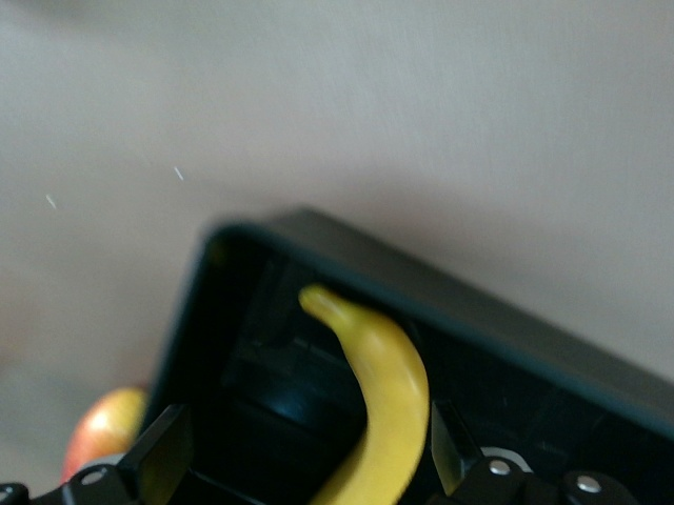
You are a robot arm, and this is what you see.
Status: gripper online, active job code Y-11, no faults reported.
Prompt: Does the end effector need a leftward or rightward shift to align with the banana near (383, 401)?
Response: Right, that's it.

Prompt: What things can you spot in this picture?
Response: A banana, a dark bin, a red-and-yellow fruit and gripper fingers

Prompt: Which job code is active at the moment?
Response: Y-11

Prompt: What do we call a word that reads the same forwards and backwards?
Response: It is called a palindrome.

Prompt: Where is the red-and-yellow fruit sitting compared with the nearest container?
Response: It is next to the dark bin, on the outside of it.

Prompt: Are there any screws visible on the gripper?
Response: Yes, there are shiny round screw heads on the gripper parts.

